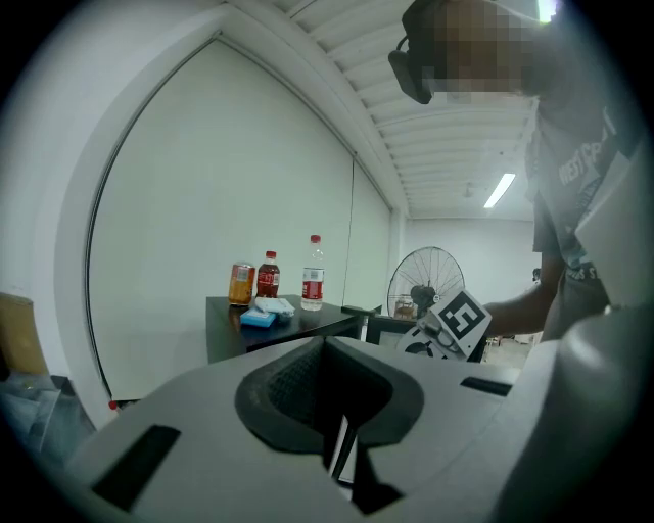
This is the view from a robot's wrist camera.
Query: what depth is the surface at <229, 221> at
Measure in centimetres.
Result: 64.6 centimetres
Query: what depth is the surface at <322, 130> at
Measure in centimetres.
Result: 113.6 centimetres
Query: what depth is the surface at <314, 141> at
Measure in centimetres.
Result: 106.5 centimetres
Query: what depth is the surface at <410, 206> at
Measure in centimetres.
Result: 316.0 centimetres
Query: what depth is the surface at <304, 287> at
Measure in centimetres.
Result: 44.8 centimetres
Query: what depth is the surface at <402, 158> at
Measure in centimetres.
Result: 186.4 centimetres
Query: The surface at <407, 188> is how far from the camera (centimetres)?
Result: 253.4 centimetres
